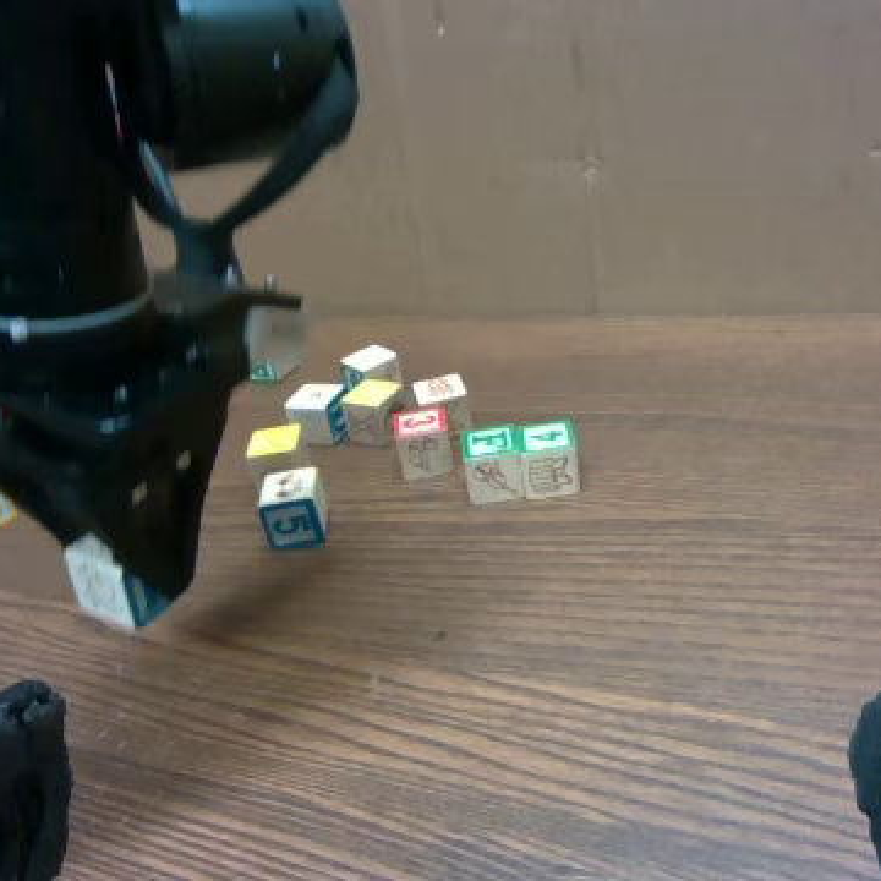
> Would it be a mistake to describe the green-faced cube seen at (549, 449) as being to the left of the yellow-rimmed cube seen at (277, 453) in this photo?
Yes
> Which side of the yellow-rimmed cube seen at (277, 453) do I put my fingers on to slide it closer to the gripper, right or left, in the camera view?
Left
